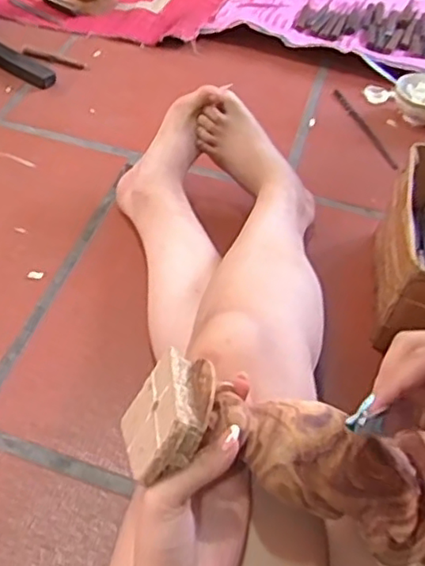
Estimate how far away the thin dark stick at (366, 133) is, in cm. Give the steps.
Edge pixels: (333, 89), (397, 169)
Real size ≈ 18.3 cm
Apparent size = sqrt((397 - 333)^2 + (169 - 89)^2) = 102 px
Focal length ≈ 620 px
Depth = focal length * real size / apparent size = 620 * 18.3 / 102 = 111.2 cm
